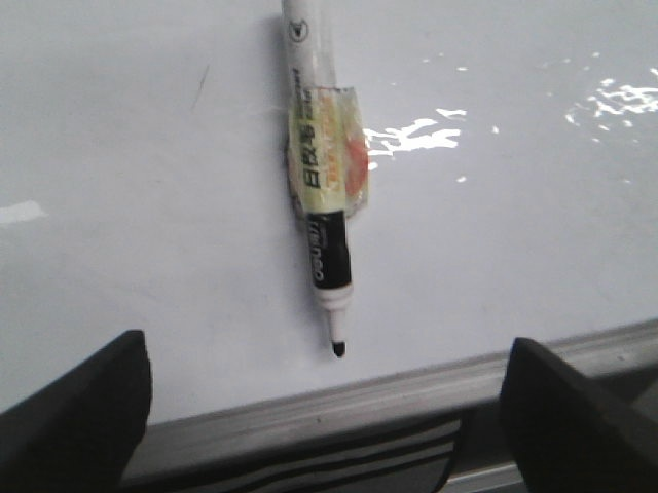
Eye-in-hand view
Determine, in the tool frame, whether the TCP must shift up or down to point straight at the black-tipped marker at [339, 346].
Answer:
In the gripper's own frame, the vertical direction toward the black-tipped marker at [339, 346] is down.
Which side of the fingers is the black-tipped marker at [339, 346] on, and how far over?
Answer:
Relative to the jaws, the side-to-side position of the black-tipped marker at [339, 346] is 0.005 m to the right.
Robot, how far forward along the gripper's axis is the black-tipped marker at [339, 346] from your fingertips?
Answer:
The forward distance from the fingertips along the gripper's axis to the black-tipped marker at [339, 346] is 0.065 m.
